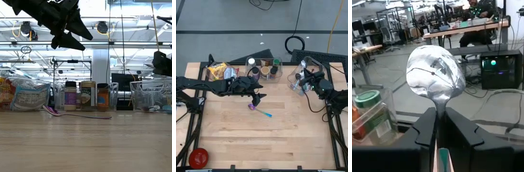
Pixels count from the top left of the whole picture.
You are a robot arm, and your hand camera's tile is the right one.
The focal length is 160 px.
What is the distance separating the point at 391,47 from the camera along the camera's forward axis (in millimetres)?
5442

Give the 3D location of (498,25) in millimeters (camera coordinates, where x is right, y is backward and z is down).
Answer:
(769, -2088, -783)

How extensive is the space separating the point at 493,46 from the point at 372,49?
1997mm

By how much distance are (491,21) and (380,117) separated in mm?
2280

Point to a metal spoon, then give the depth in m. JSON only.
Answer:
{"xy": [435, 78], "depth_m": 0.093}

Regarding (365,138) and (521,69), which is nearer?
(365,138)

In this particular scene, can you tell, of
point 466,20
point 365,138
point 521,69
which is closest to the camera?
point 365,138

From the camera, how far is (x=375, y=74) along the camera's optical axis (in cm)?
388.0

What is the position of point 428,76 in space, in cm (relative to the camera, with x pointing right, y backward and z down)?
(-0.6, -9.3, -0.6)

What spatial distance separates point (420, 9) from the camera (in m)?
4.892

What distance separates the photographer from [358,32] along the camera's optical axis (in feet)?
16.110

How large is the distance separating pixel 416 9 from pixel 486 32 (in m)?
3.387

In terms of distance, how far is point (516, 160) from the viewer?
0.122 feet

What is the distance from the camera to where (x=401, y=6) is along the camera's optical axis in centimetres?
490.3

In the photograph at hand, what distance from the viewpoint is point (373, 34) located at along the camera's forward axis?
4956 millimetres

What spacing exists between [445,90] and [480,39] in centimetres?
249.2

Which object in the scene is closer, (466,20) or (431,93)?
(431,93)

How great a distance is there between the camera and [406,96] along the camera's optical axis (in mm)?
2484
